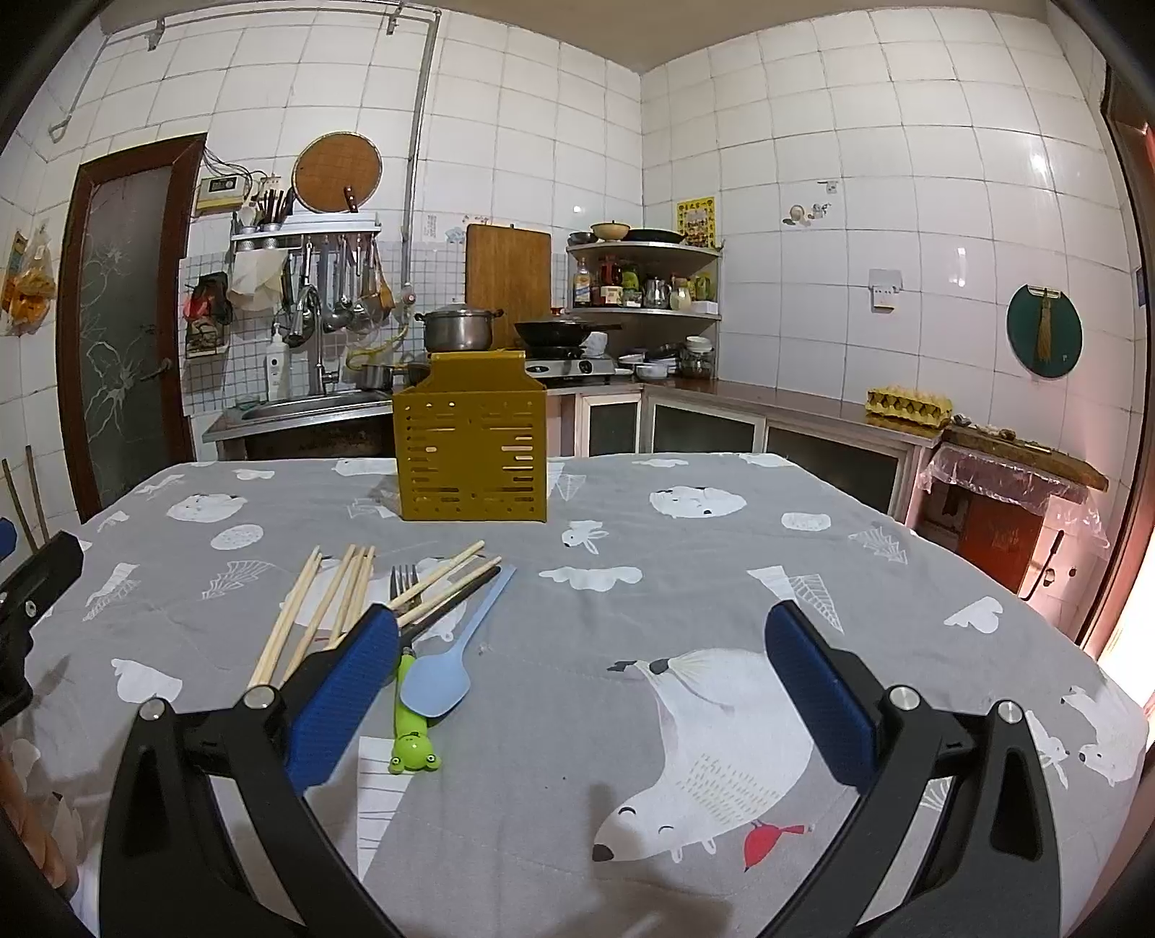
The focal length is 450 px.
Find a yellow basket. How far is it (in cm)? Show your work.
Location: (471, 428)
Edge pixels: (395, 436), (546, 436)
Apparent size = 546 - 395 = 151 px
Actual size ≈ 15.0 cm
Depth = focal length · actual size / apparent size = 450 · 15.0 / 151 = 44.7 cm
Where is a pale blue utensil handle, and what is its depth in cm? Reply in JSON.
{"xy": [507, 571], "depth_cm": 34.2}
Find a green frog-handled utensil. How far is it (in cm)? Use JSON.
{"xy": [415, 753], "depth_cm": 16.0}
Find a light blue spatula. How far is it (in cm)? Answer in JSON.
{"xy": [434, 685], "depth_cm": 20.7}
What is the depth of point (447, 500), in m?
0.435
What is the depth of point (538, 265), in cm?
191.5
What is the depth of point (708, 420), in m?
1.517
